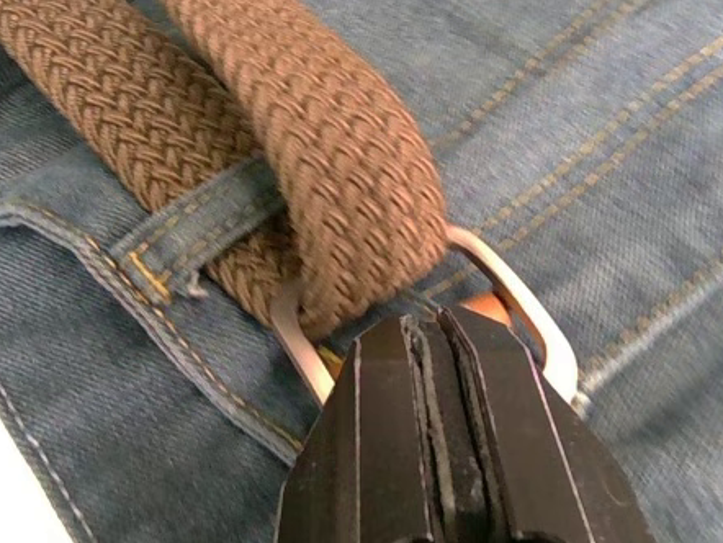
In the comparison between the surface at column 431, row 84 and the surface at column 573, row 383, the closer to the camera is the surface at column 573, row 383.
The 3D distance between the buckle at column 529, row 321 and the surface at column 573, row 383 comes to 1.2cm.
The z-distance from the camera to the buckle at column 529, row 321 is 10.4cm.
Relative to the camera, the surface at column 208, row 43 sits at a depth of 11.2cm.
